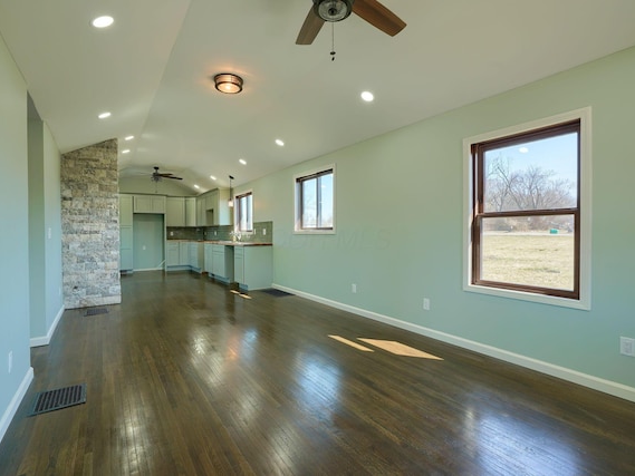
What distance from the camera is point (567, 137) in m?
2.76

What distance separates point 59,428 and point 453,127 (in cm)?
406

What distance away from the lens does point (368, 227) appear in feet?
15.3

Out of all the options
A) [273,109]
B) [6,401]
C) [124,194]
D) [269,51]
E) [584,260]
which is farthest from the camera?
[124,194]

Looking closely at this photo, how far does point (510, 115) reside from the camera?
120 inches

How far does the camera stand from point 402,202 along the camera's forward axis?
4116mm

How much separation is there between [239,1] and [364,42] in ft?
3.57

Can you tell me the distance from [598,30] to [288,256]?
5329mm

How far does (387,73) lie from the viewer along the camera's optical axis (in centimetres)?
329

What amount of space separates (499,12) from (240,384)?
3373 millimetres

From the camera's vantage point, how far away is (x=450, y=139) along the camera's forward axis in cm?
356

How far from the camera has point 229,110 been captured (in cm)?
490

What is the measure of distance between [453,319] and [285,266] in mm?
3845

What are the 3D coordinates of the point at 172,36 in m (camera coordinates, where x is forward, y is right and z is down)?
(2.76, -1.18, -1.64)

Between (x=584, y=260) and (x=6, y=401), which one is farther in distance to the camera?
(x=584, y=260)

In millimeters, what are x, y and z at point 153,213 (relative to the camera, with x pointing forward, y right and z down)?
(10462, -5060, -755)

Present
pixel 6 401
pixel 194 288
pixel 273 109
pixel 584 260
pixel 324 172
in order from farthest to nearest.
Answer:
1. pixel 194 288
2. pixel 324 172
3. pixel 273 109
4. pixel 584 260
5. pixel 6 401

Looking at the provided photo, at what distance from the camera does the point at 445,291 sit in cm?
362

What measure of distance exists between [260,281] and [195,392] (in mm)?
4521

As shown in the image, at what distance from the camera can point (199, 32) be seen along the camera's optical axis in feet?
9.69

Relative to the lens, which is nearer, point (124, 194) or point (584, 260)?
point (584, 260)

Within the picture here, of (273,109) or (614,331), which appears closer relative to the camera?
(614,331)

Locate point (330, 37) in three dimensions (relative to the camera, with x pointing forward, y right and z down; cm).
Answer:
(298, 12, -177)
